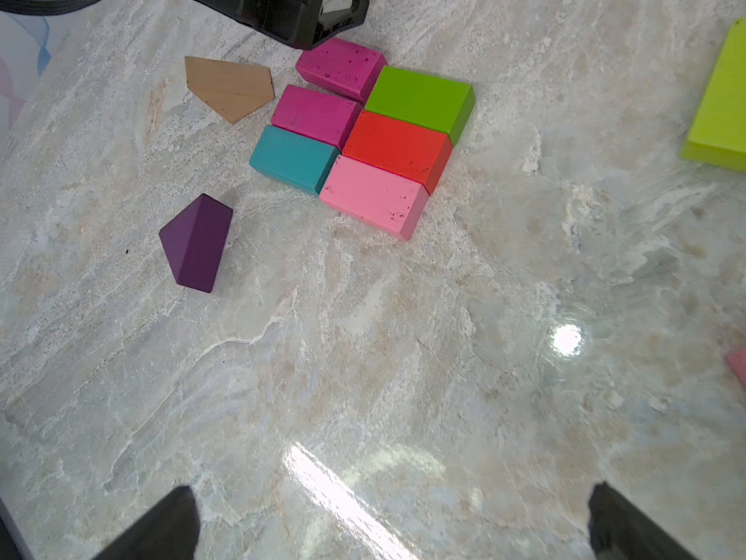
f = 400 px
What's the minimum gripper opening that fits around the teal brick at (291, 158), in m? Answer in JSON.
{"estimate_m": 0.03}
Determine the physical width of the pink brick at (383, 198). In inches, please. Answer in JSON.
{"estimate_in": 1}
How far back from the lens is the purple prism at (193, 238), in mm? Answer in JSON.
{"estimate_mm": 257}
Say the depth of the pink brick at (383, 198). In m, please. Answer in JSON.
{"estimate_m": 0.23}
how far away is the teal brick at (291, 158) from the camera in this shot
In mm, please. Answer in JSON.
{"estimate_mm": 258}
